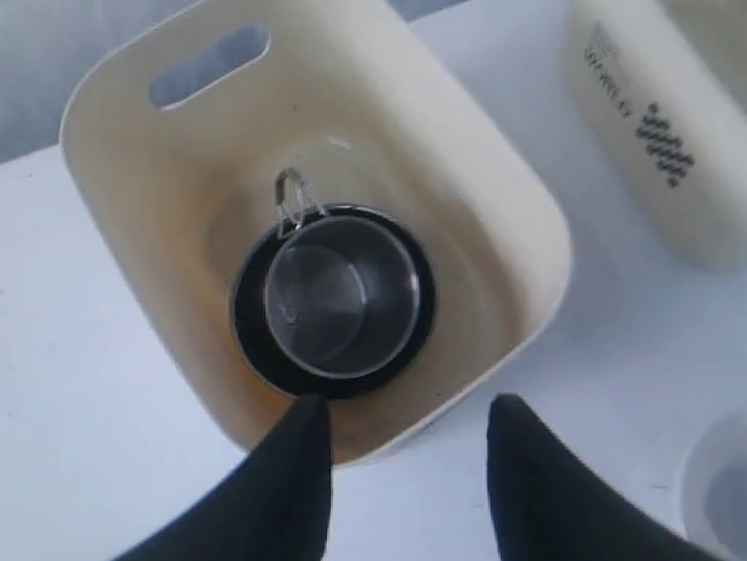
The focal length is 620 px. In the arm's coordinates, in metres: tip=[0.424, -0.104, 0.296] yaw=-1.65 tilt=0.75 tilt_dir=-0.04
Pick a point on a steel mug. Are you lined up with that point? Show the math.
Steel mug: pixel (341, 296)
Where the gripper would land if lowered vertically: (415, 502)
Gap right in the image ≈ -0.051 m
Gap up in the image ≈ 0.131 m
Image right, in the arm's axes = (cos(yaw), sin(yaw)) = (cos(-1.65), sin(-1.65)) = (-0.079, -0.997)
Image up, in the arm's axes = (-sin(yaw), cos(yaw)) = (0.997, -0.079)
Move = gap right · image right + gap up · image up = -0.051 · (-0.079, -0.997) + 0.131 · (0.997, -0.079) = (0.135, 0.040) m
New position = tip + move = (0.424, -0.104) + (0.135, 0.040) = (0.559, -0.064) m
Length of the move = √(0.135² + 0.040²) = 0.141 m
Lined up (within 0.02 m)? 0.141 ≥ 0.02, so no
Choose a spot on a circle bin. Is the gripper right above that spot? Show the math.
Circle bin: pixel (535, 240)
Where the gripper would land if lowered vertically: (415, 502)
Gap right in the image ≈ 0.063 m
Gap up in the image ≈ 0.121 m
Image right, in the arm's axes = (cos(yaw), sin(yaw)) = (cos(-1.65), sin(-1.65)) = (-0.079, -0.997)
Image up, in the arm's axes = (-sin(yaw), cos(yaw)) = (0.997, -0.079)
Move = gap right · image right + gap up · image up = 0.063 · (-0.079, -0.997) + 0.121 · (0.997, -0.079) = (0.116, -0.072) m
New position = tip + move = (0.424, -0.104) + (0.116, -0.072) = (0.540, -0.176) m
Length of the move = √(0.116² + (-0.072)²) = 0.137 m
Lined up (within 0.02 m)? 0.137 ≥ 0.02, so no
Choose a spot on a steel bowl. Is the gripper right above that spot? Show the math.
Steel bowl: pixel (253, 346)
Where the gripper would land if lowered vertically: (415, 502)
Gap right in the image ≈ -0.098 m
Gap up in the image ≈ 0.087 m
Image right, in the arm's axes = (cos(yaw), sin(yaw)) = (cos(-1.65), sin(-1.65)) = (-0.079, -0.997)
Image up, in the arm's axes = (-sin(yaw), cos(yaw)) = (0.997, -0.079)
Move = gap right · image right + gap up · image up = -0.098 · (-0.079, -0.997) + 0.087 · (0.997, -0.079) = (0.094, 0.091) m
New position = tip + move = (0.424, -0.104) + (0.094, 0.091) = (0.518, -0.013) m
Length of the move = √(0.094² + 0.091²) = 0.131 m
Lined up (within 0.02 m)? 0.131 ≥ 0.02, so no
